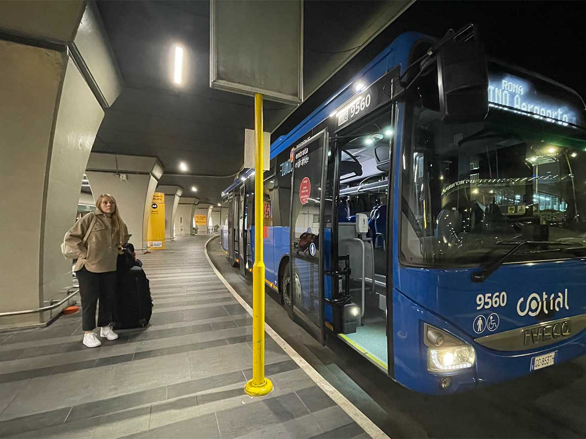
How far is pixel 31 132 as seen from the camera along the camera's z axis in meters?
4.39

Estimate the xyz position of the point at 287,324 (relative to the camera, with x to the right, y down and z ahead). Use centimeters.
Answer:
(-8, 187, 485)

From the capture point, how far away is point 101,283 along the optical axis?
13.0ft

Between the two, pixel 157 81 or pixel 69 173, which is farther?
pixel 157 81

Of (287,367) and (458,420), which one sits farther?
(287,367)

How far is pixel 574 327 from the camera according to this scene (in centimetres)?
229

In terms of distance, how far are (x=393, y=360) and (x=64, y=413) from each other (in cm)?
291

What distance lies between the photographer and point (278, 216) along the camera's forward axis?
532 cm

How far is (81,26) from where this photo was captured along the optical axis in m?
4.30

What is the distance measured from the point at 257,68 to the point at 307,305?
9.75 ft

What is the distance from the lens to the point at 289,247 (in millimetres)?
4433

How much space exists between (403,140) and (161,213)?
17.9m

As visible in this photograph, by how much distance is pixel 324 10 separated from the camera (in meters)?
4.63

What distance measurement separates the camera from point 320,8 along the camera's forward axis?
4596mm

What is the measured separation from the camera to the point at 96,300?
390 cm

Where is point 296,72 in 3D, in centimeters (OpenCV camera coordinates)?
(5, -147, 273)

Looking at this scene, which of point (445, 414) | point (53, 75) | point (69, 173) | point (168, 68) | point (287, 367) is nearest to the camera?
point (445, 414)

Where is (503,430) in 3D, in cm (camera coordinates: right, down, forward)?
(178, 178, 219)

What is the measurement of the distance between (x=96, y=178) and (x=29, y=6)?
12.6 metres

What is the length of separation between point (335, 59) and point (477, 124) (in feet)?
15.2

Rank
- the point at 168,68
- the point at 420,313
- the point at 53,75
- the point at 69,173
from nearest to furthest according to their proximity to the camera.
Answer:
1. the point at 420,313
2. the point at 53,75
3. the point at 69,173
4. the point at 168,68

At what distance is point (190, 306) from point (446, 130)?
550cm

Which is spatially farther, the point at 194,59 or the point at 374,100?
the point at 194,59
